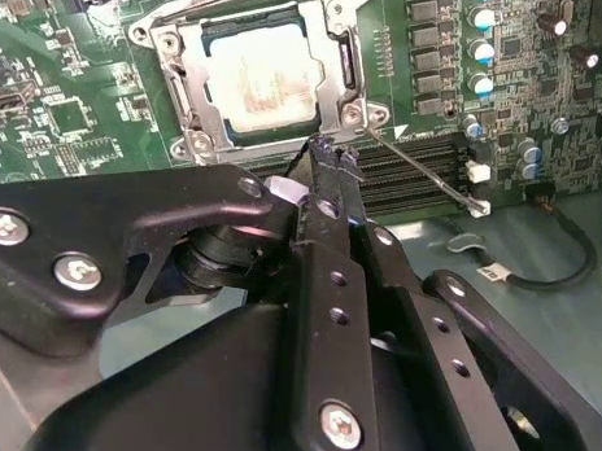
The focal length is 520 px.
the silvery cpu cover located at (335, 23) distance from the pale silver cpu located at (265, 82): 4 centimeters
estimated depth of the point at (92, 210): 8 centimeters
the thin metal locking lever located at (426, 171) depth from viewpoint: 24 centimeters
